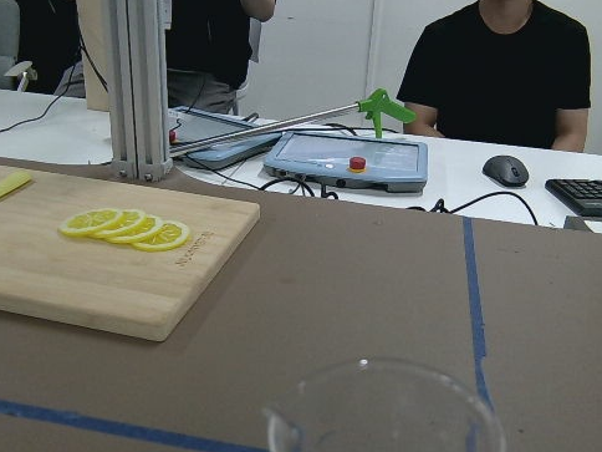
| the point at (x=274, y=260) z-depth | 56.1 cm |
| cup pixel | (x=386, y=440) |
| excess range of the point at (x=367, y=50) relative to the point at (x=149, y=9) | 184.3 cm |
